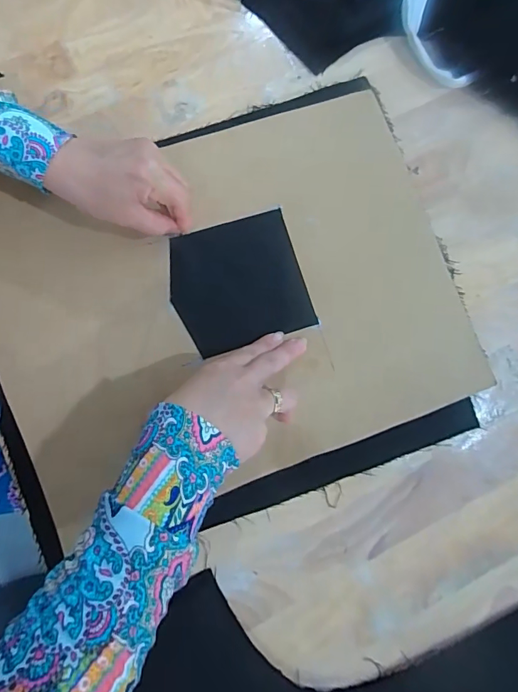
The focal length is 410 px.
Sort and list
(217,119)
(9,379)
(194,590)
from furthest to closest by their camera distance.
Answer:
1. (194,590)
2. (217,119)
3. (9,379)

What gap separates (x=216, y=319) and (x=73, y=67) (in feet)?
1.016

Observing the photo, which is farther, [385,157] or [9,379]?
[385,157]

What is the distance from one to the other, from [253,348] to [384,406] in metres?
0.126

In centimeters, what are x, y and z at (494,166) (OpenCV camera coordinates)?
(24.0, -18.9, 43.0)

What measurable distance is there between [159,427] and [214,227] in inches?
7.77

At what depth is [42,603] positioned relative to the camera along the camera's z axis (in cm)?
23.5

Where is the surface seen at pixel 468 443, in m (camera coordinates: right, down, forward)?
(0.185, 0.080, 0.424)

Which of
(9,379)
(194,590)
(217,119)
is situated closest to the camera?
(9,379)

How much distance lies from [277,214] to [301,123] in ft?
0.316

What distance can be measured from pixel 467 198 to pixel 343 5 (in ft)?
0.776

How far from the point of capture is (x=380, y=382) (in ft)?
1.300

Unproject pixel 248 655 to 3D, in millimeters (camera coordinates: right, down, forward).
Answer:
(-20, 357, 572)

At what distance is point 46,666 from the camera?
217 millimetres

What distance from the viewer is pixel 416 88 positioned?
1.374 feet

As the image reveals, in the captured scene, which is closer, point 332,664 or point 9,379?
point 9,379

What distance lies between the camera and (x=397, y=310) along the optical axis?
1.329 feet

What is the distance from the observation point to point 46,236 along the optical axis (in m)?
0.344

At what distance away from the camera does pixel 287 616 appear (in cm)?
39.9

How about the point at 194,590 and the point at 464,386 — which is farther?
the point at 194,590

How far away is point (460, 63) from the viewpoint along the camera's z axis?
411 mm

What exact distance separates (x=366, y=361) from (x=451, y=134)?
257 mm

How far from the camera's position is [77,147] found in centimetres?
28.1
